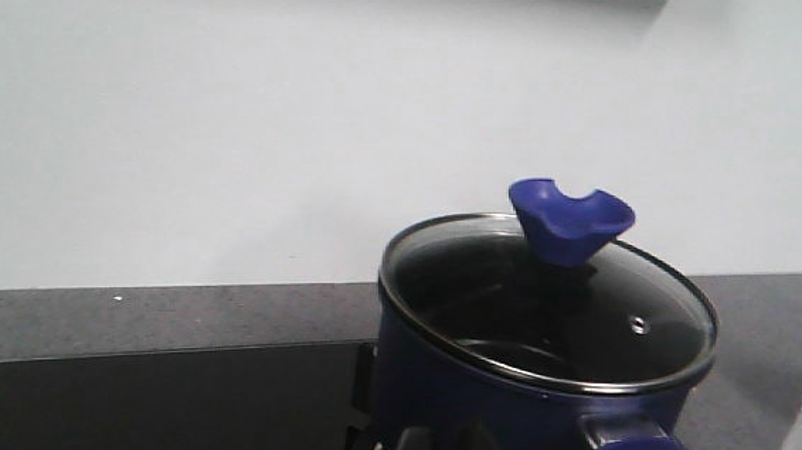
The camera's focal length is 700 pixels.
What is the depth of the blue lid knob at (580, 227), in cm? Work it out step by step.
Physical size ≈ 4.5 cm
Endpoints: (516, 213), (616, 236)
Apparent size = sqrt((616 - 516)^2 + (236 - 213)^2) = 103 px
Depth = focal length * physical size / apparent size = 700 * 4.5 / 103 = 30.6 cm
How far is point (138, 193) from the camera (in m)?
0.518
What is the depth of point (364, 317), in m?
0.571
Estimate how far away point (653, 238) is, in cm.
70.8
